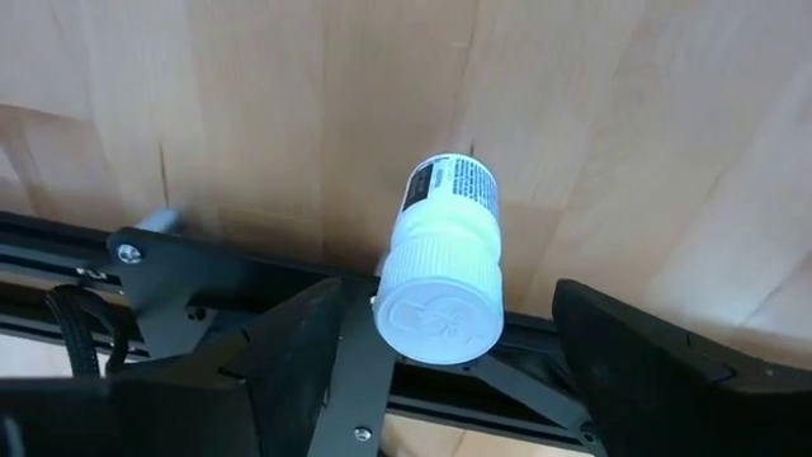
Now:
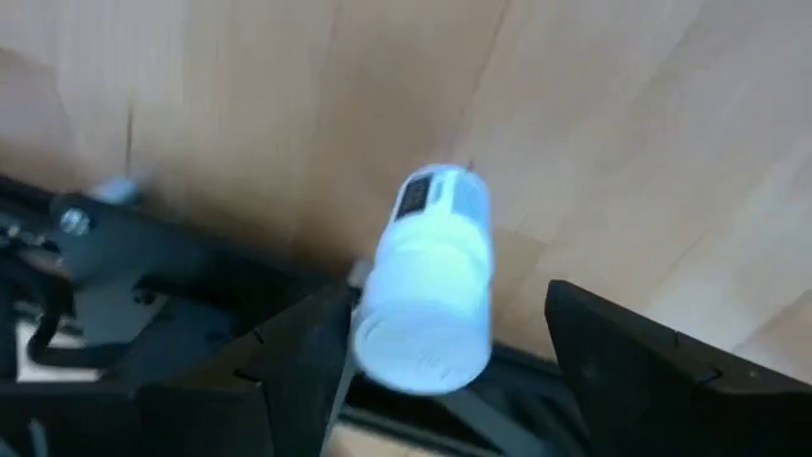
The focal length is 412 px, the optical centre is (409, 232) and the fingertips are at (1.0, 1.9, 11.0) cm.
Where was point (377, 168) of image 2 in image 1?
[385, 166]
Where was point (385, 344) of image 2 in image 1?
[404, 323]
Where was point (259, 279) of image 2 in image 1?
[295, 284]
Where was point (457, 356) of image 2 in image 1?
[471, 325]
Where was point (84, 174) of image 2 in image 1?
[132, 212]
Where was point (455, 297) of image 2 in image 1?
[460, 270]
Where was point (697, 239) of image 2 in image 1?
[710, 186]
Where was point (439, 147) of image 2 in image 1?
[440, 138]
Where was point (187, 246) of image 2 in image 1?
[226, 263]
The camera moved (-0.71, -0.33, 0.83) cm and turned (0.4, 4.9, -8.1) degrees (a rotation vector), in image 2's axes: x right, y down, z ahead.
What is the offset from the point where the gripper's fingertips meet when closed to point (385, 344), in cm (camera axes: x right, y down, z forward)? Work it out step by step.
Match in image 1: (404, 323)
Lens distortion: small
Without the rotation = (404, 323) rotated by (-0.4, -4.9, 8.1) degrees = (356, 322)
Disparity in x = 356 − 385 = -29 px
Pixels from centre = 356 − 409 = -53 px
Depth = (focal length × move right − pixels from centre × move ahead) ÷ disparity = (412 × (-0.71) − (-53) × 0.83) ÷ (-29) = (-292.52 − (-43.99)) ÷ (-29) = -248.53 ÷ (-29) = 8.6 cm
Right of the camera = (x − centre x) × depth ÷ focal length = (385 − 409) × 8.6 ÷ 412 = -0.5 cm
Down from the camera = (y − centre y) × depth ÷ focal length = (344 − 232) × 8.6 ÷ 412 = 2.3 cm
Offset = (right, down, depth) − fingertips = (-0.5, 2.3, 8.6) − (1.0, 1.9, 11.0) = (-1.5, 0.4, -2.4) cm
Between the fingers? yes
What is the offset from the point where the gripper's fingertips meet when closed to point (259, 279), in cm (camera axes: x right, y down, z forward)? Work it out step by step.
Match in image 1: (295, 284)
Lens distortion: small
Without the rotation = (295, 284) rotated by (-0.4, -4.9, 8.1) degrees = (249, 269)
Disparity in x = 249 − 259 = -10 px
Pixels from centre = 249 − 409 = -160 px
Depth = (focal length × move right − pixels from centre × move ahead) ÷ disparity = (412 × (-0.71) − (-160) × 0.83) ÷ (-10) = (-292.52 − (-132.8)) ÷ (-10) = -159.72 ÷ (-10) = 16.0 cm
Right of the camera = (x − centre x) × depth ÷ focal length = (259 − 409) × 16.0 ÷ 412 = -5.8 cm
Down from the camera = (y − centre y) × depth ÷ focal length = (279 − 232) × 16.0 ÷ 412 = 1.8 cm
Offset = (right, down, depth) − fingertips = (-5.8, 1.8, 16.0) − (1.0, 1.9, 11.0) = (-6.8, -0.1, 5.0) cm
Between the fingers? no
